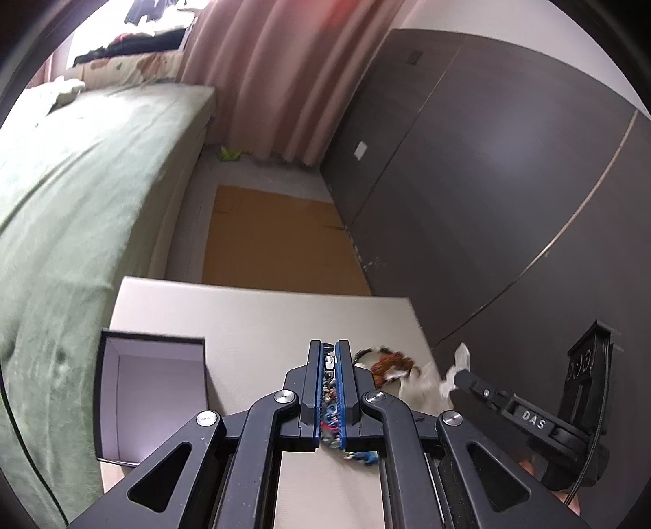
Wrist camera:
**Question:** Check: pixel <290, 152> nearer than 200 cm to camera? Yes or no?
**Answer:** Yes.

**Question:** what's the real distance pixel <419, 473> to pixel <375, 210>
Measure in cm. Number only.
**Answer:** 109.8

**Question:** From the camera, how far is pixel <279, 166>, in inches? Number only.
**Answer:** 58.1

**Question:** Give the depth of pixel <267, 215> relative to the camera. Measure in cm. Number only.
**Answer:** 111.6

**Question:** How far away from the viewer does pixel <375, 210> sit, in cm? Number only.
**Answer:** 106.4

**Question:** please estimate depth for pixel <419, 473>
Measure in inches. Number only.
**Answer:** 1.8

